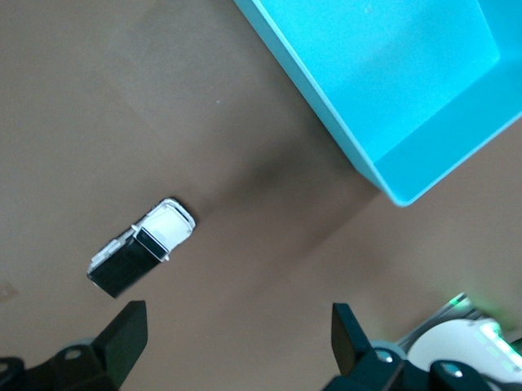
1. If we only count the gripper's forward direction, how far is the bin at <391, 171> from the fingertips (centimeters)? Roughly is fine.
21 centimeters
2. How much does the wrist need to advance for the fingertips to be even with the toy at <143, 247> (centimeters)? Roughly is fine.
18 centimeters
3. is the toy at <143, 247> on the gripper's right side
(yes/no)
no
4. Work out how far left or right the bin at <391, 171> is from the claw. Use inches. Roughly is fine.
right: 6 inches
